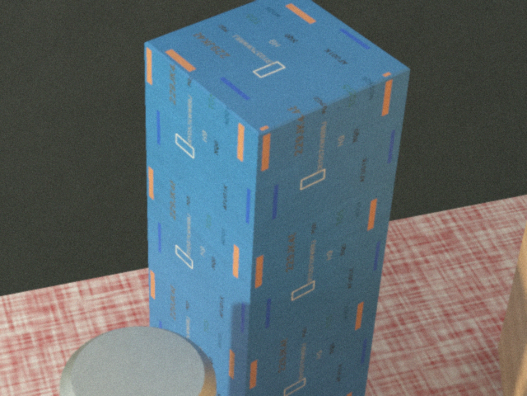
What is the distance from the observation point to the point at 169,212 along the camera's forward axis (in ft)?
1.716

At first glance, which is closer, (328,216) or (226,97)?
(226,97)

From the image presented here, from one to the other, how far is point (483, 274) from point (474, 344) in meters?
0.052

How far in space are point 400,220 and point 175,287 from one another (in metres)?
0.204

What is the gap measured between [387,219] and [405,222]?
0.620ft

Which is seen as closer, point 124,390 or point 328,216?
point 124,390

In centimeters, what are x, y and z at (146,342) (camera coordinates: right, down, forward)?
(-4.0, 5.0, 45.3)

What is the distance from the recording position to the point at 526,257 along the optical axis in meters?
0.586

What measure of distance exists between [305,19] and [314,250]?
0.089 metres

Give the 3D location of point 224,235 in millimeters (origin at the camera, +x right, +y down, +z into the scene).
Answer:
(-15, 14, 493)

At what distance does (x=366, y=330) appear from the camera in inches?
22.22

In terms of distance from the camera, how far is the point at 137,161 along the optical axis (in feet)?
3.537

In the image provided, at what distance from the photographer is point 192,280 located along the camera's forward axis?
52.9 centimetres

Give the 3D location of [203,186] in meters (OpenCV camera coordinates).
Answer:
(-0.022, -0.004, 0.491)

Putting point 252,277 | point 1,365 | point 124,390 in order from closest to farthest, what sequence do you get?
point 124,390 < point 252,277 < point 1,365

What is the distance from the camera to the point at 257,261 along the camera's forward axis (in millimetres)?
485

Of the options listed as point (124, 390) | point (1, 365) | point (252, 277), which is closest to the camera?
point (124, 390)

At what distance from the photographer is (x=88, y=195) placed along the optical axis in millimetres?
1084

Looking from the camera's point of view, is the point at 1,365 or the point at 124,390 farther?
the point at 1,365

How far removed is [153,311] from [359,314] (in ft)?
0.297

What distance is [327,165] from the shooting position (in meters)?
0.480

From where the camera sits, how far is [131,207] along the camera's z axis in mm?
1108

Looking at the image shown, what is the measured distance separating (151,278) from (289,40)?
0.429 feet
